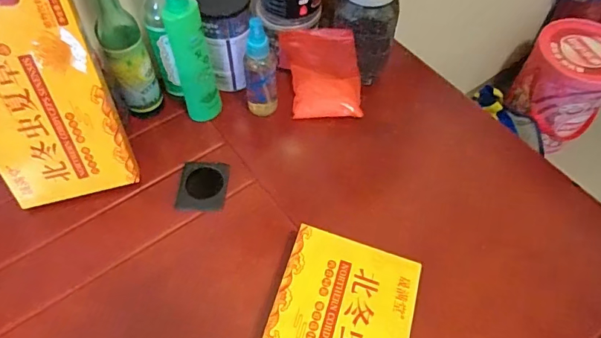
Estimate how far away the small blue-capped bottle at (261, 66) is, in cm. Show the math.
Endpoints: (258, 17), (262, 116)
Physical span: about 12.8 cm
Span in pixels = sqrt((262 - 258)^2 + (116 - 17)^2) = 99 px
Focal length: about 450 px
Distance = focal length * physical span / span in pixels = 450 * 12.8 / 99 = 58.2 cm
